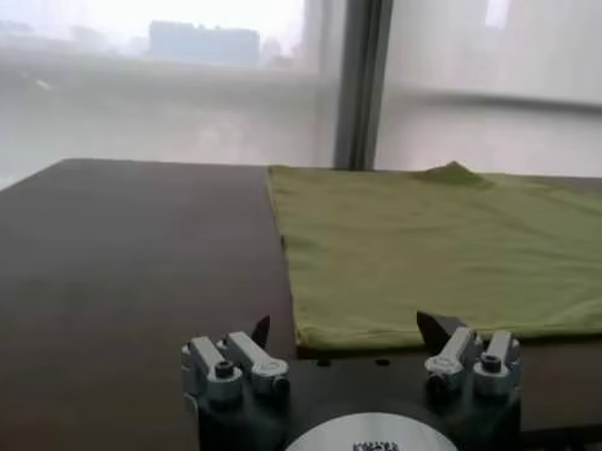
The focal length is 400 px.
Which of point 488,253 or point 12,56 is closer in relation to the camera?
point 488,253

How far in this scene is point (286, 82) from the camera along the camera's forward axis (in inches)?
33.36

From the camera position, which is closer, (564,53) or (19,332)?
(19,332)

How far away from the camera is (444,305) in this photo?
0.332 m

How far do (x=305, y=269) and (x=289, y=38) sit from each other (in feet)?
1.987

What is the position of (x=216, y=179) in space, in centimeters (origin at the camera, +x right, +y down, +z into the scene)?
(-12.5, -6.8, 61.3)

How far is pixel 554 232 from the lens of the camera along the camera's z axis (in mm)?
496

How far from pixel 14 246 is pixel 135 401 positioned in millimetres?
237

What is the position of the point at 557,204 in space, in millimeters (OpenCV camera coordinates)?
(400, -34, 598)

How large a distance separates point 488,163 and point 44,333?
3.204 ft

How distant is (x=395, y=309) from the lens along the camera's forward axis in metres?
0.325

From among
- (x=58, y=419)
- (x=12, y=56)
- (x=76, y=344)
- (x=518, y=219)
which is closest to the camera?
(x=58, y=419)

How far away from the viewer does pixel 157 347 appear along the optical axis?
26.4cm

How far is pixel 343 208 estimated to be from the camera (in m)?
0.526

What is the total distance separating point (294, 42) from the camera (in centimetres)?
81.9

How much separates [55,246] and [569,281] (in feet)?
1.598

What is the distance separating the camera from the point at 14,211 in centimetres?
45.3

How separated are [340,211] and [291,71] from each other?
444 mm

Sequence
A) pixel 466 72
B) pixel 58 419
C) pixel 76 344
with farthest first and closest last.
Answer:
pixel 466 72
pixel 76 344
pixel 58 419

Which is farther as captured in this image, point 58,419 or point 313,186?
point 313,186

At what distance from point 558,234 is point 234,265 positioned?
0.404 metres

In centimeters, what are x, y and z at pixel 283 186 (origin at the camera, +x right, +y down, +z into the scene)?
(-2.4, -5.6, 59.6)

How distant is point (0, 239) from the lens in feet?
1.274
